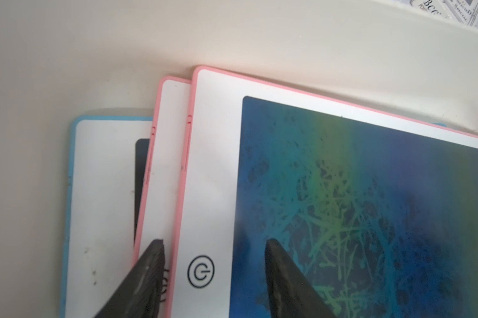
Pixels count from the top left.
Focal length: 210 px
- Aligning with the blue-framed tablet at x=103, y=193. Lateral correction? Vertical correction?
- left 5.4 cm, up 1.9 cm
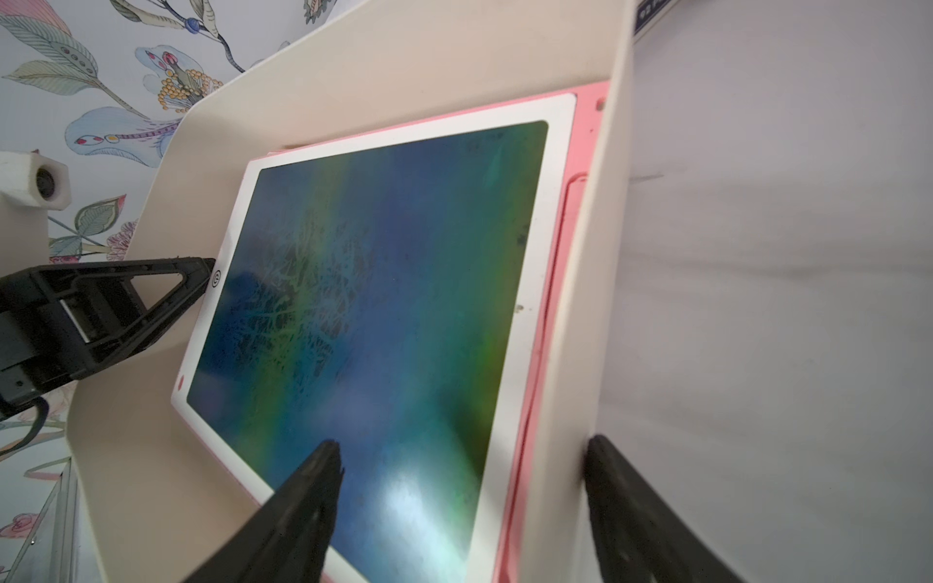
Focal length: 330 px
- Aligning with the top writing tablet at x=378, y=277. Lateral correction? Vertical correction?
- left 3.8 cm, up 2.1 cm
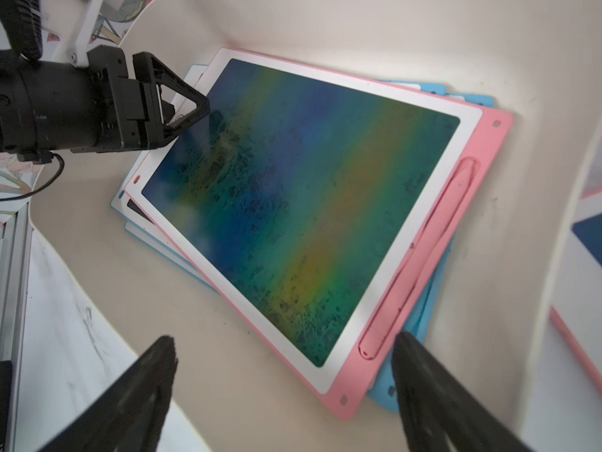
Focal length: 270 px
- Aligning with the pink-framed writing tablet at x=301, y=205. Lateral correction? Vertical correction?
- right 1.2 cm, up 0.6 cm
